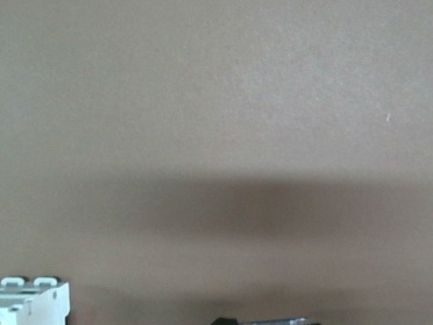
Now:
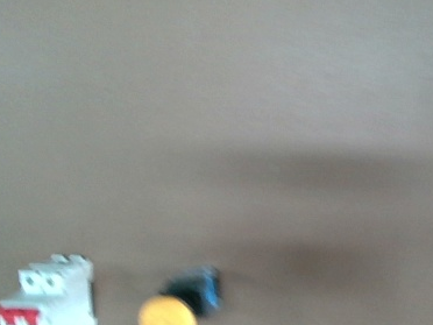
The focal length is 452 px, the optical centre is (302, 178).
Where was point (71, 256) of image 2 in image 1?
[35, 279]
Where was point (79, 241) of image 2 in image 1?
[46, 256]
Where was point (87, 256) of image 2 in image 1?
[62, 276]
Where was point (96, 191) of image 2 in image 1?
[77, 166]
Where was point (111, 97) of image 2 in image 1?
[107, 7]
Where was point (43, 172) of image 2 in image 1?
out of view
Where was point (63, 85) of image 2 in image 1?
out of view
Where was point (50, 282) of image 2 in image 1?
out of view
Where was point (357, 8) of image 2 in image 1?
out of view
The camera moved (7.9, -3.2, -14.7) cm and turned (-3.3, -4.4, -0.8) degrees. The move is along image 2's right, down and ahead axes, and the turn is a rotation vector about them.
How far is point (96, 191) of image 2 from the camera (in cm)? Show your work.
Match in image 1: (77, 166)
Lens distortion: small
Without the rotation = (77, 166) rotated by (3.3, 4.4, 0.8) degrees = (119, 138)
Disparity in y = 138 - 191 = -53 px
Pixels from centre = 138 - 178 = -40 px
Depth = (focal length × move down - pixels from centre × move ahead) / disparity = (452 × (-3.2) - (-40) × (-14.7)) / (-53) = (-1446.4 - 588) / (-53) = -2034.4 / (-53) = 38.4 cm
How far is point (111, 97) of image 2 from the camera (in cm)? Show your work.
Match in image 1: (107, 7)
Lens distortion: small
Without the rotation = (107, 7) rotated by (3.3, 4.4, 0.8) degrees = (145, -20)
Disparity in y = -20 - 97 = -117 px
Pixels from centre = -20 - 178 = -198 px
Depth = (focal length × move down - pixels from centre × move ahead) / disparity = (452 × (-3.2) - (-198) × (-14.7)) / (-117) = (-1446.4 - 2910.6) / (-117) = -4357 / (-117) = 37.2 cm
